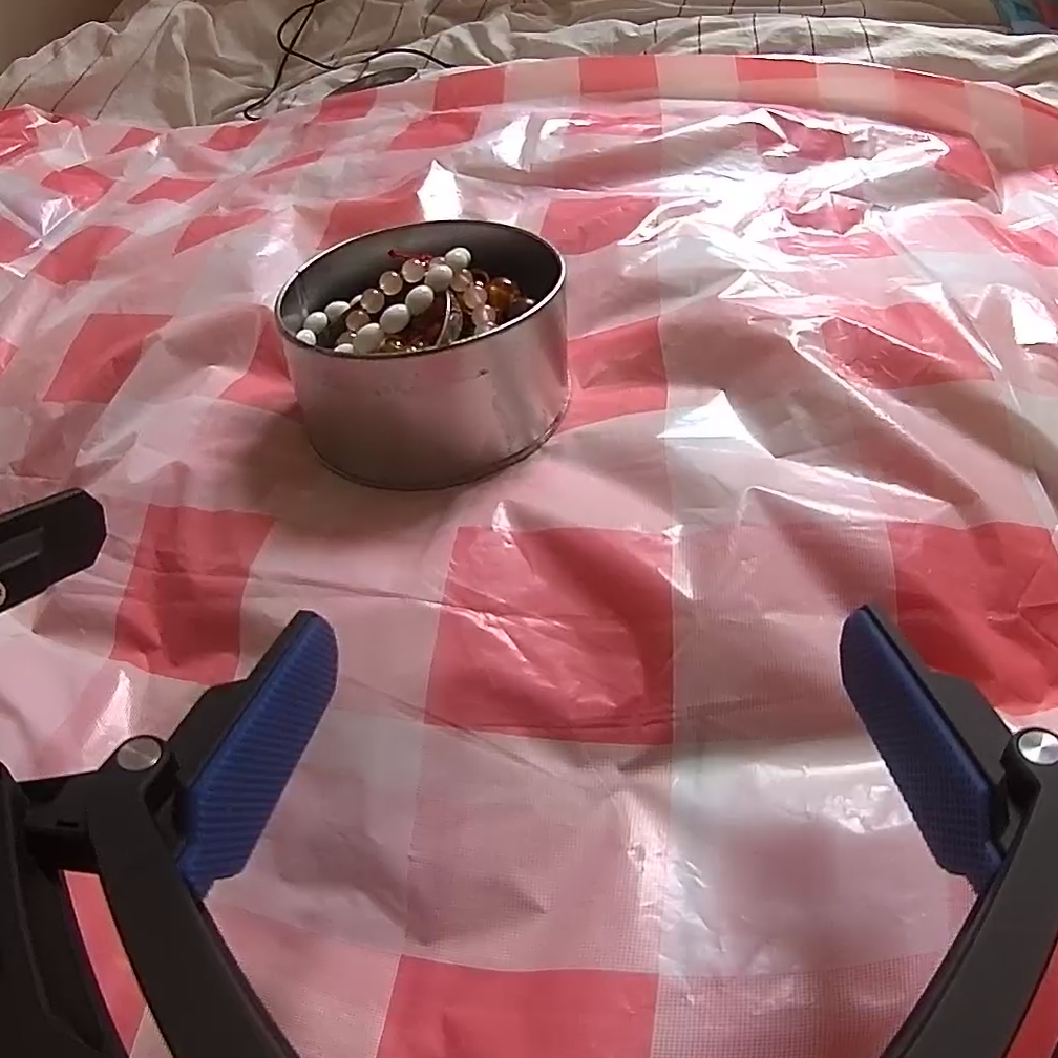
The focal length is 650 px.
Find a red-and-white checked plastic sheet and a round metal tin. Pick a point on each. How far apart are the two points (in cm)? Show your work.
Red-and-white checked plastic sheet: at (797, 578), depth: about 14.7 cm
Round metal tin: at (429, 421), depth: about 17.9 cm
Gap in the image plane: about 10.2 cm
Depth gap = 17.9 - 14.7 = 3.2 cm
Total distance = sqrt(gap in the image plane^2 + depth gap^2) = sqrt(10.2^2 + 3.2^2) = 10.7 cm
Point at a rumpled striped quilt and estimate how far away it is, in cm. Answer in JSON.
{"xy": [692, 12], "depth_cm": 58.7}
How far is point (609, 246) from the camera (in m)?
0.276
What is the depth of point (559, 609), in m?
0.148
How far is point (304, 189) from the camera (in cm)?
33.3
